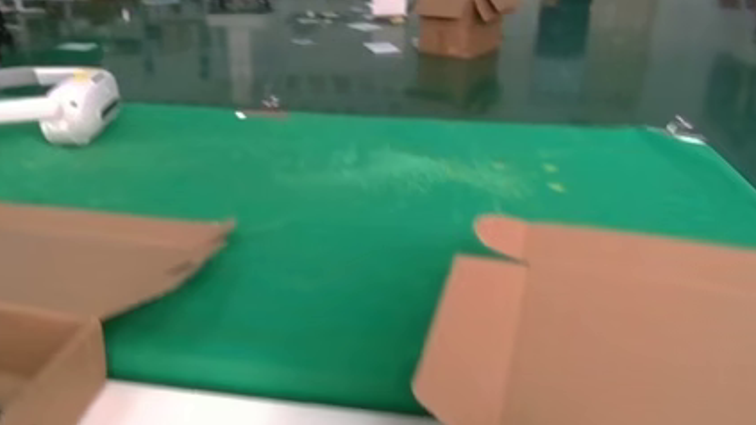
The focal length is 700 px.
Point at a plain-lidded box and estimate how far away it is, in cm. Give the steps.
Position in the image: (462, 13)
Edges: (420, 16), (503, 16)
Size in pixels = 503 − 420 = 83 px
Physical size ≈ 56.5 cm
Distance = focal length × physical size / size in pixels = 700 × 56.5 / 83 = 476.5 cm
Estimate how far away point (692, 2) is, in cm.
616.1
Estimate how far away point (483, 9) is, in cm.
457.2
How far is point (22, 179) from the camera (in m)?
0.80
